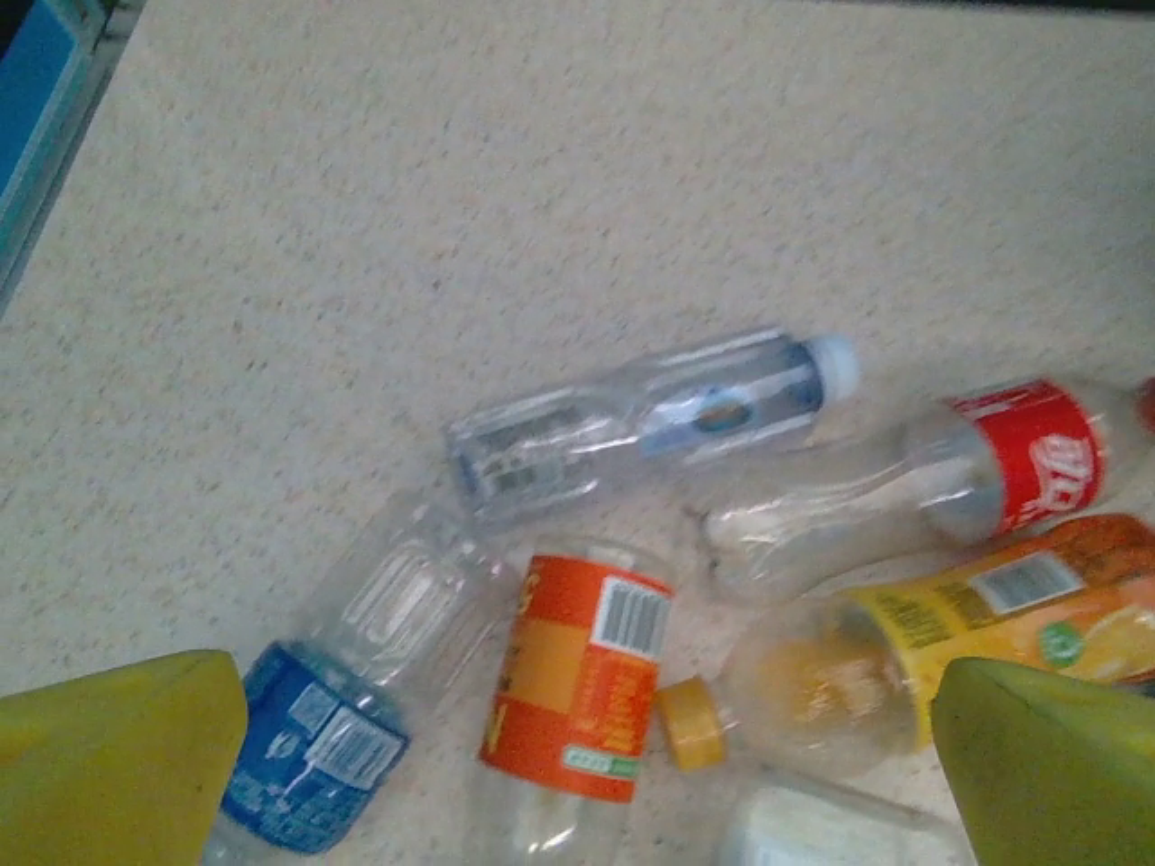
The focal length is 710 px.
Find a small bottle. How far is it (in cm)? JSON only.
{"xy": [531, 455], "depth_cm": 27.5}
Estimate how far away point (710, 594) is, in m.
0.309
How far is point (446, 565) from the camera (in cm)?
24.6
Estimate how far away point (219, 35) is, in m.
0.439
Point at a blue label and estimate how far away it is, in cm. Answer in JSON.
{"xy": [314, 758], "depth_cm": 22.7}
